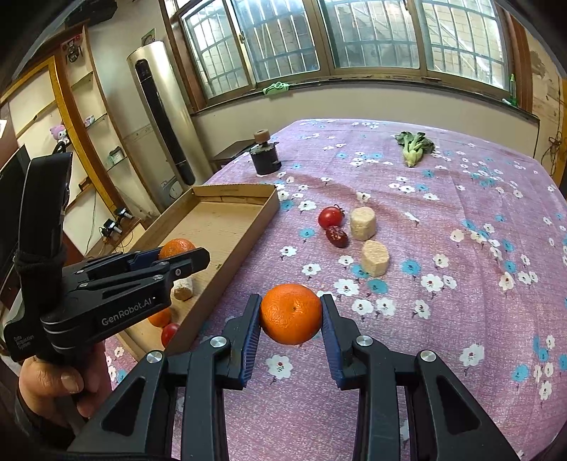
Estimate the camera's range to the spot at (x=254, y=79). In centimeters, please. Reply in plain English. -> In camera coordinates, the spot at (x=254, y=79) has a depth of 137.8 centimeters.
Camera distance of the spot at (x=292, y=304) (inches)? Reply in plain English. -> The spot at (x=292, y=304) is at a depth of 4.2 inches.
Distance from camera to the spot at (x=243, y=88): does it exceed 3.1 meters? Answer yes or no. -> No
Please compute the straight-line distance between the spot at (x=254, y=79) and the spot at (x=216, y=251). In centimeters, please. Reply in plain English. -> The estimated distance from the spot at (x=216, y=251) to the spot at (x=254, y=79) is 172.6 centimeters.
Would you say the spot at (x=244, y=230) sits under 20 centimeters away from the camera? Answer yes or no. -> No
